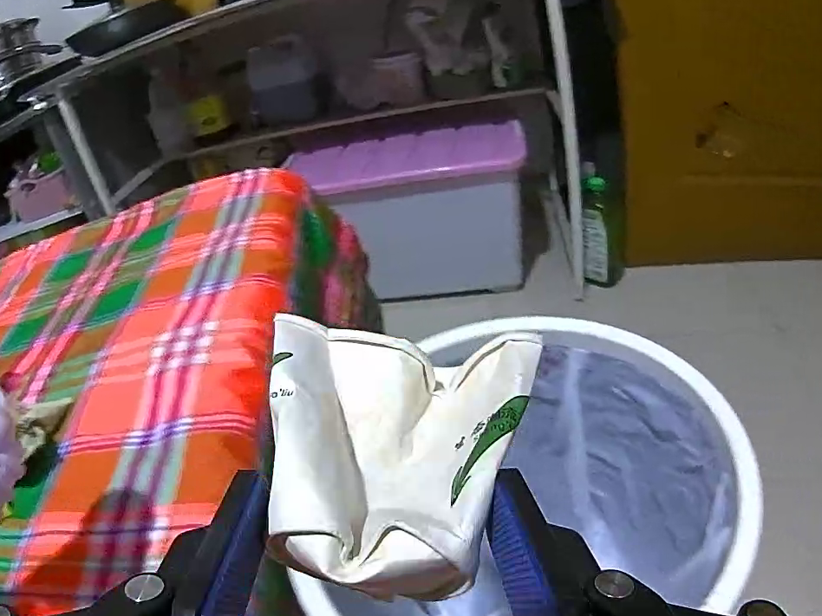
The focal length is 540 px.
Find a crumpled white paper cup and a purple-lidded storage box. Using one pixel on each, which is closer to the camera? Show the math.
Crumpled white paper cup: at (394, 453), depth ≈ 12.4 cm
Purple-lidded storage box: at (420, 202), depth ≈ 102.0 cm
Comparison: 12.4 < 102.0
Closer to the camera: crumpled white paper cup
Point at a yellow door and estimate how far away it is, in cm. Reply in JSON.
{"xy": [759, 29], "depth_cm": 69.0}
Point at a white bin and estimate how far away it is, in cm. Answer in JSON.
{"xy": [724, 410], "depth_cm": 23.9}
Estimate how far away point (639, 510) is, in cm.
33.8
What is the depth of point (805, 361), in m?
0.785
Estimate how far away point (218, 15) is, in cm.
77.3
